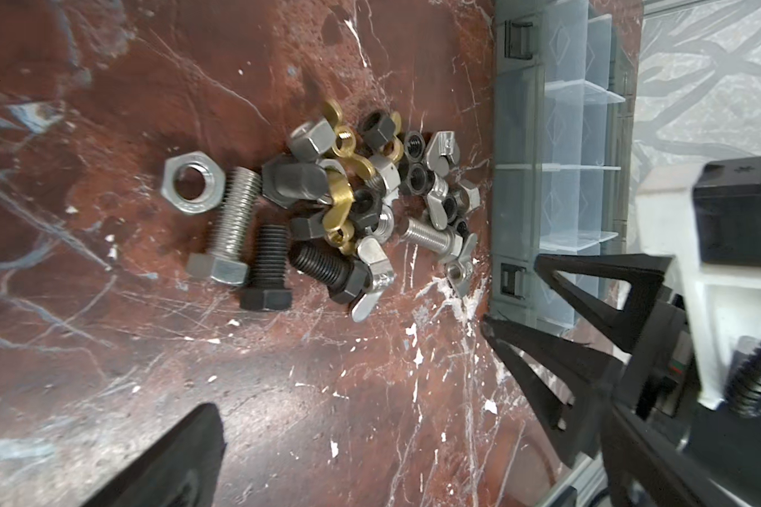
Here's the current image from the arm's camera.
Where does the large silver hex nut located at <195, 160> sit laterally compared with the fingertips?
Left 9.3cm.
From the wrist camera, does the grey organizer box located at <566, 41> show up left or right of the gripper?
Right.
What's the approach distance from the fingertips to the grey organizer box?
29.7cm.
